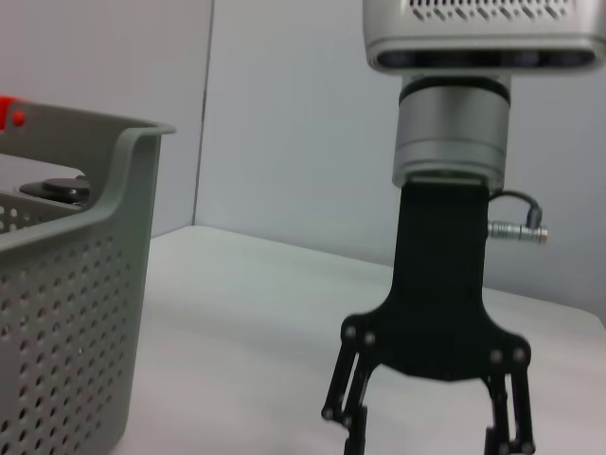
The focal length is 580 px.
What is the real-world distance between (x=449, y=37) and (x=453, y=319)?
0.12m

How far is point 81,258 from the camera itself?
10.21 inches

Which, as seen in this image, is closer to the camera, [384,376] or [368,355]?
[368,355]

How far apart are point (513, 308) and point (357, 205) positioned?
0.25 metres

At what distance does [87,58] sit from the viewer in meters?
0.61

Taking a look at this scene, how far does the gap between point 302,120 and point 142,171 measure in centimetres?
55.6

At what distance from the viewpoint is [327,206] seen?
846mm

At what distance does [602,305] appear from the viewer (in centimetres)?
78.5

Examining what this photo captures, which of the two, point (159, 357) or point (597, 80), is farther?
point (597, 80)

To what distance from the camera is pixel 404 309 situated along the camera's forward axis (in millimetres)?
261

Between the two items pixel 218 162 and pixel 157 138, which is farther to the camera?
pixel 218 162

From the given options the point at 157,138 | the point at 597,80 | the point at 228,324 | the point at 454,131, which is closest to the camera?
the point at 454,131

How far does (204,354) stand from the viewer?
478mm

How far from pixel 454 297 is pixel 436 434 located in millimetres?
195

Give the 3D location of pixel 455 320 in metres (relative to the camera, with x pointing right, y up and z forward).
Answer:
(0.070, -0.039, 0.255)

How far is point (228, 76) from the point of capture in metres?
0.84

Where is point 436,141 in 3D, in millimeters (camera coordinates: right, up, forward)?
(61, 39, 253)

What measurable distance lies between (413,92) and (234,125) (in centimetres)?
61.7

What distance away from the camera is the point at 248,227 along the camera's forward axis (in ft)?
2.89

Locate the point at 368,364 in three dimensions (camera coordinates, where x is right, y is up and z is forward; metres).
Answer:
(0.033, -0.061, 0.264)

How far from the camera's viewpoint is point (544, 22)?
0.653 feet

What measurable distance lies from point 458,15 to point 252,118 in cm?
65.6

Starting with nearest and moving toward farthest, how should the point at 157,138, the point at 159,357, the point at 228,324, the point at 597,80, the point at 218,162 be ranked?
1. the point at 157,138
2. the point at 159,357
3. the point at 228,324
4. the point at 597,80
5. the point at 218,162
